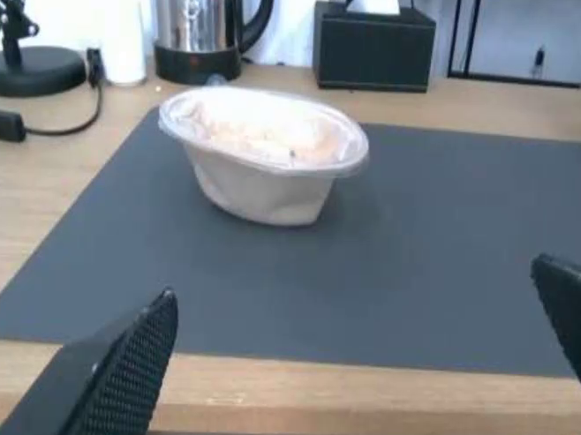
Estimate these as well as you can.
1. Find the depth of the surface at (566, 25).
2.722 m
2. what depth is the surface at (409, 236) at
0.413 m
3. The surface at (20, 262) is how far from the camera?
0.364 m
4. which is deeper the surface at (281, 371) or the surface at (75, 144)
the surface at (75, 144)
5. Find which of the surface at (29, 71) and the surface at (272, 296) lies farther from the camera.
the surface at (29, 71)
6. Let me check the distance from the surface at (566, 25) to the surface at (281, 371).
3.194 m
7. Q: distance between the surface at (75, 144) and the surface at (272, 296)?
0.342 m
8. How far is the surface at (29, 71) to the surface at (20, 262)?
0.393 m
